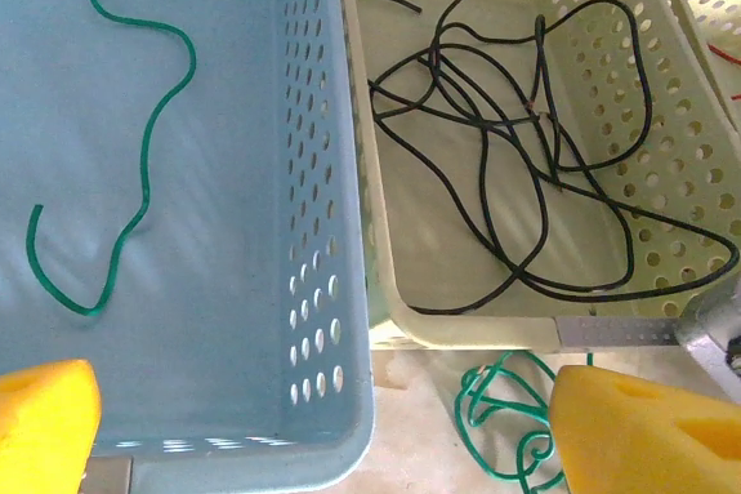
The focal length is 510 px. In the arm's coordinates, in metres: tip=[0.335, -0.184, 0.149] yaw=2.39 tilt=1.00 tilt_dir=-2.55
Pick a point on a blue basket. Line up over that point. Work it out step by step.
Blue basket: pixel (340, 406)
Going straight down, the gripper lands at: (216, 438)
Error right in the picture ≈ 0.026 m
Error up in the picture ≈ 0.005 m
Picture right, in the arm's axes = (cos(yaw), sin(yaw)) = (cos(2.39), sin(2.39)) = (-0.731, 0.683)
Picture up, in the arm's axes = (-sin(yaw), cos(yaw)) = (-0.683, -0.731)
Move = error right * picture right + error up * picture up = 0.026 * (-0.731, 0.683) + 0.005 * (-0.683, -0.731) = (-0.022, 0.014) m
New position = tip + move = (0.335, -0.184) + (-0.022, 0.014) = (0.313, -0.170) m
Length of the move = sqrt((-0.022)^2 + 0.014^2) = 0.026 m
Lined up already (within 0.02 m)? 0.026 >= 0.02, so no
